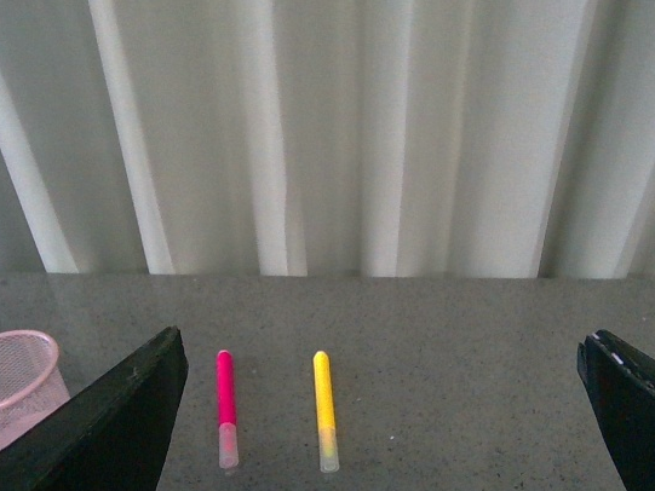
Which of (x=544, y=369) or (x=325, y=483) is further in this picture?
(x=544, y=369)

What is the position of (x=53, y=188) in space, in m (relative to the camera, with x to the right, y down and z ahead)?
(-0.344, -0.073, 0.606)

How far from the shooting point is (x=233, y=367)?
508 mm

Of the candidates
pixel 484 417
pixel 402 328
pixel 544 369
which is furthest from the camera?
pixel 402 328

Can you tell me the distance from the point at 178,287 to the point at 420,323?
0.316 meters

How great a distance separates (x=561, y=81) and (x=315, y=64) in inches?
10.61

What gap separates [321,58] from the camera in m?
0.535

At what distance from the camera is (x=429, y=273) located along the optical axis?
688 millimetres

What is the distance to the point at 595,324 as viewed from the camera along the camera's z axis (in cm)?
56.0

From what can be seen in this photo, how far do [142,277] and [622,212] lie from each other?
630 mm

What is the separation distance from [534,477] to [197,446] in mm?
284

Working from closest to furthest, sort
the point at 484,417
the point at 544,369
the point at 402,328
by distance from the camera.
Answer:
the point at 484,417 < the point at 544,369 < the point at 402,328

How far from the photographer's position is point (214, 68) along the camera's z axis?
0.563 m

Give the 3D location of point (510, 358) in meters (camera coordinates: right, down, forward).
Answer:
(0.195, 0.121, 0.512)

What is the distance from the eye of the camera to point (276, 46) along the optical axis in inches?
19.57

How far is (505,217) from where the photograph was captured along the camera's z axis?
61.6 cm

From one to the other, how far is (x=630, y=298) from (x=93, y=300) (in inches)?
26.92

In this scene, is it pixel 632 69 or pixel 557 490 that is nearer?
pixel 557 490

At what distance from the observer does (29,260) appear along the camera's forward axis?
70.9 centimetres

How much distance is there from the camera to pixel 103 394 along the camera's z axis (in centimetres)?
7.8

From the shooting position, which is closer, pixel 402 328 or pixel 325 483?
pixel 325 483

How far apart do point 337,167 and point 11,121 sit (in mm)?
380

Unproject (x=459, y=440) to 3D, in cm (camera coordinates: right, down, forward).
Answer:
(11.6, 17.2, 42.4)
